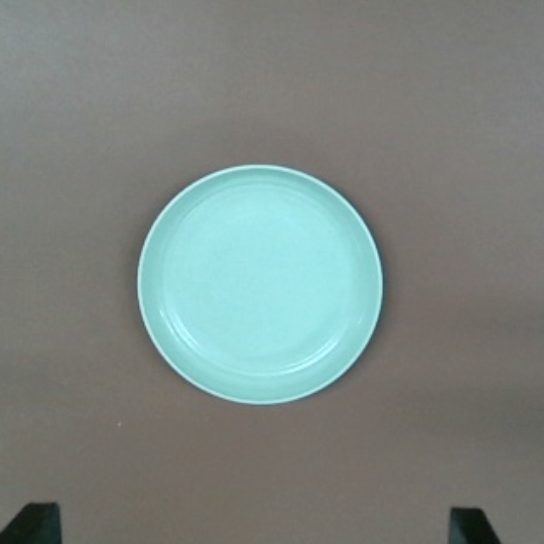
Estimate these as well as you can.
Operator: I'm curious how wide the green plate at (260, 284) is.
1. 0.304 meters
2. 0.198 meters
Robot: 2
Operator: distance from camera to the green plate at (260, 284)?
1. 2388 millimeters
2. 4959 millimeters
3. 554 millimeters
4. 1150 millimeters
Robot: 3
